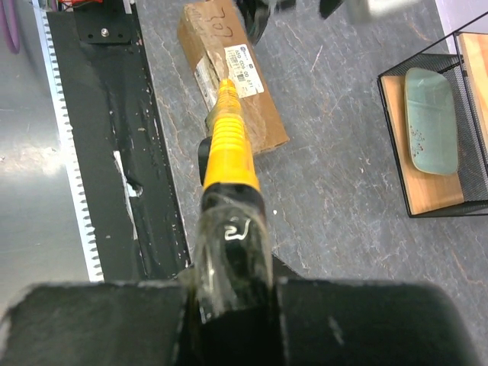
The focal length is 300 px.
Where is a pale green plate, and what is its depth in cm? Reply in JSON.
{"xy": [429, 101], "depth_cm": 61.9}
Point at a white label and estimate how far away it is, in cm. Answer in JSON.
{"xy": [242, 72], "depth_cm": 42.6}
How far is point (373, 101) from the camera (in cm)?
60.3
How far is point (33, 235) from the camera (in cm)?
37.0
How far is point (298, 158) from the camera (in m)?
0.52
